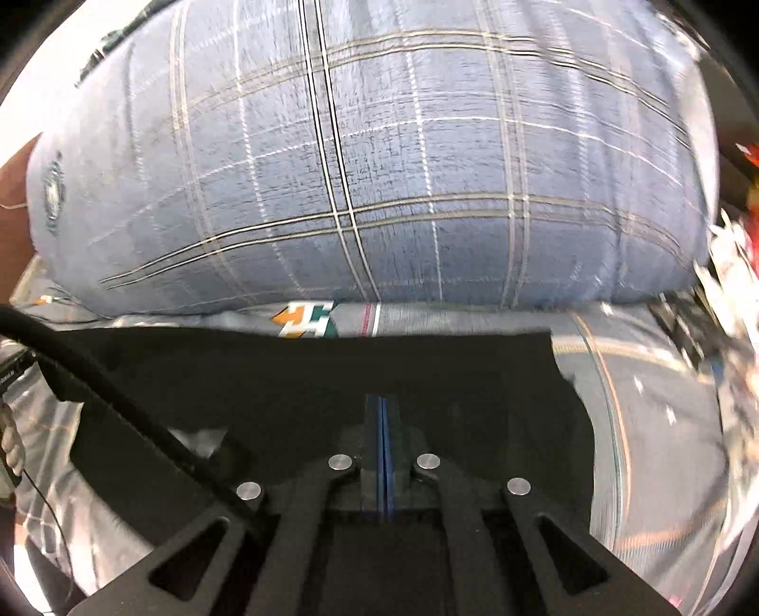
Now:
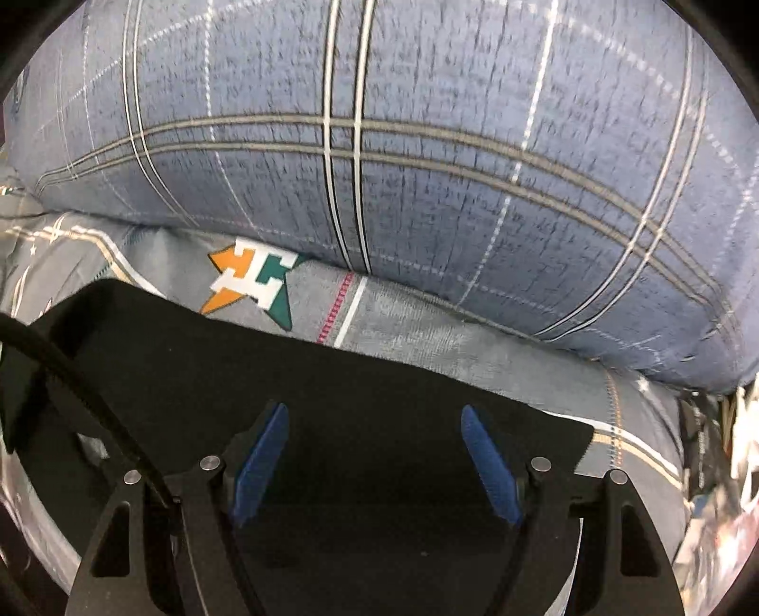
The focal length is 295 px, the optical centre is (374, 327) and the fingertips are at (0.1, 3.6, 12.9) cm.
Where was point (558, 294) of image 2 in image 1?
[490, 265]
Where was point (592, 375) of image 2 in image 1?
[559, 317]
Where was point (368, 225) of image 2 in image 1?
[371, 266]
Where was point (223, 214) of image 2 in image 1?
[280, 285]
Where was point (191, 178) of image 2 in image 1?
[256, 263]
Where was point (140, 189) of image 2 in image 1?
[209, 281]
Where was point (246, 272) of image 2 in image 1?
[302, 319]
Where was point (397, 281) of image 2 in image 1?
[399, 300]
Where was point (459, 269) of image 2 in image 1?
[429, 273]
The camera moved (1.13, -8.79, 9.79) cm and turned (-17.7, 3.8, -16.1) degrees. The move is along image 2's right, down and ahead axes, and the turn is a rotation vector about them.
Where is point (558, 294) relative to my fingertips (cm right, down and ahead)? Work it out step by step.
Same point in image 1: (490, 265)
Lens distortion: noticeable, but triangulation still works here
Without the rotation = (490, 265) rotated by (17.7, -3.8, 16.1) degrees = (505, 201)
Shift in y = 201 - 294 = -93 px
Pixels from centre = 201 - 327 = -126 px
Depth = (focal length * move down - pixels from centre * move ahead) / shift = (295 * (-8.79) - (-126) * 9.79) / (-93) = (-2593.05 - (-1233.54)) / (-93) = -1359.51 / (-93) = 14.6 cm
Right of the camera ~ 10.7 cm
Down from the camera ~ -2.0 cm
Offset = (right, down, depth) - fingertips = (10.7, -2.0, 14.6) - (0.1, 3.6, 12.9) = (10.6, -5.6, 1.7) cm
Between the fingers? no
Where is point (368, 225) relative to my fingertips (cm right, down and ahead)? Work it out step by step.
Same point in image 1: (371, 266)
Lens distortion: small
Without the rotation = (371, 266) rotated by (17.7, -3.8, 16.1) degrees = (383, 161)
Shift in y = 161 - 225 = -64 px
Pixels from centre = 161 - 327 = -166 px
Depth = (focal length * move down - pixels from centre * move ahead) / shift = (295 * (-8.79) - (-166) * 9.79) / (-64) = (-2593.05 - (-1625.14)) / (-64) = -967.91 / (-64) = 15.1 cm
Right of the camera ~ -0.3 cm
Down from the camera ~ -5.4 cm
Offset = (right, down, depth) - fingertips = (-0.3, -5.4, 15.1) - (0.1, 3.6, 12.9) = (-0.4, -9.0, 2.2) cm
Between the fingers? no
